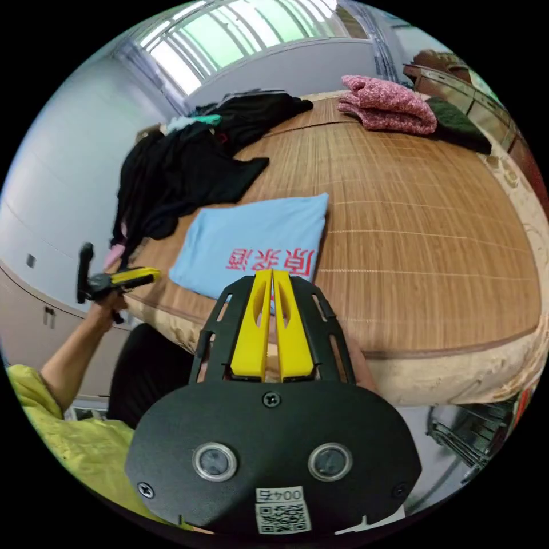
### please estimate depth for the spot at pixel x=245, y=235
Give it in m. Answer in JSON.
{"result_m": 0.373}

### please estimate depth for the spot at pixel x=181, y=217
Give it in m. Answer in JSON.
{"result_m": 0.624}

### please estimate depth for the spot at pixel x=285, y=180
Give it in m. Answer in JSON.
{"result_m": 0.447}

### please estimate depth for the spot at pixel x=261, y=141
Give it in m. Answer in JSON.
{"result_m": 0.658}

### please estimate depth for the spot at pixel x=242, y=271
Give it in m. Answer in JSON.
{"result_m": 0.334}

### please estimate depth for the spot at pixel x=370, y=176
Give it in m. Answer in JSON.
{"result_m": 0.330}

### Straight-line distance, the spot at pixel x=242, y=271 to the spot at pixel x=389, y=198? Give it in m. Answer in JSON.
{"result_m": 0.384}

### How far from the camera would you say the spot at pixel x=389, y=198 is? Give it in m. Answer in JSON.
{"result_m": 0.289}

